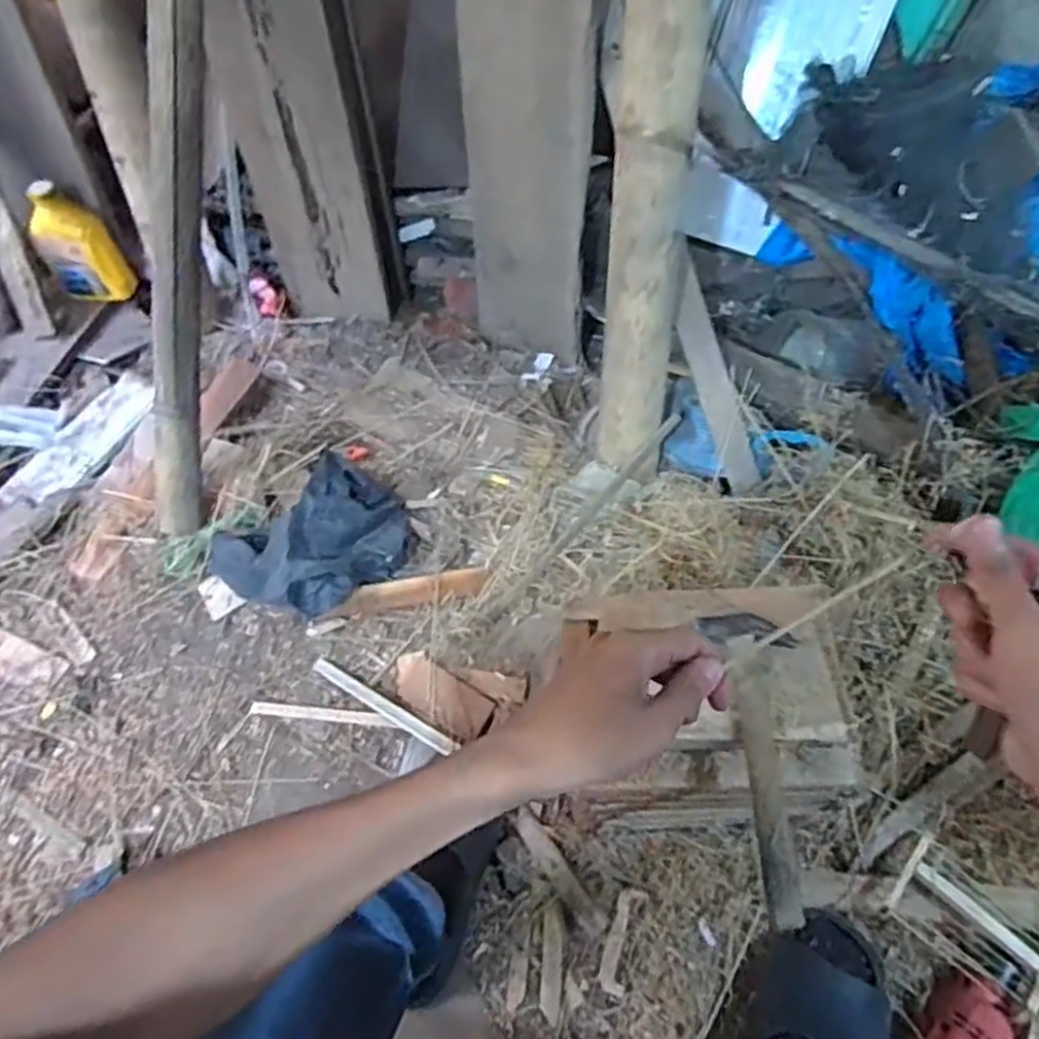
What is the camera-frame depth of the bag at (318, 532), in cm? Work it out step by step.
Edge pixels: (246, 600), (391, 488)
Actual size across the line of sight ≈ 24.1 cm
Size in the image = √((391 - 246)² + (600 - 488)²) = 183 px
Focal length ≈ 750 px
Depth = focal length × actual size / size in the image = 750 × 24.1 / 183 = 98.8 cm
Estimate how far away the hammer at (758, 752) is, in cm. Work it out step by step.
Edge pixels: (727, 614), (803, 927)
Actual size across the line of sight ≈ 27.0 cm
Size in the image = √((803 - 727)² + (927 - 614)²) = 322 px
Depth = focal length × actual size / size in the image = 750 × 27.0 / 322 = 62.9 cm
